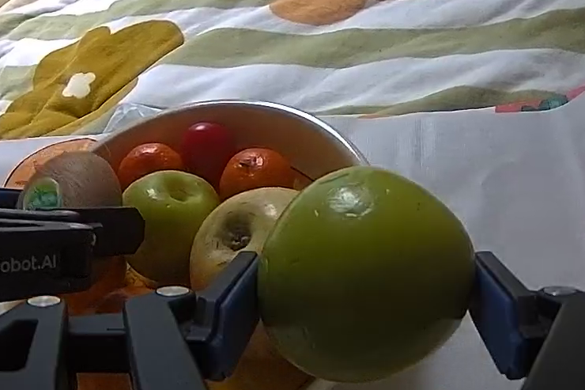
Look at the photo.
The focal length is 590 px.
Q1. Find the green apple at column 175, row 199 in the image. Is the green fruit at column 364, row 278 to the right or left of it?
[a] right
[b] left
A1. a

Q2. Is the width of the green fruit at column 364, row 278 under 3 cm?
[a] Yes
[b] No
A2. b

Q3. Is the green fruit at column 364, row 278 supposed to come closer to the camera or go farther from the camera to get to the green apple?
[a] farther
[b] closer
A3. a

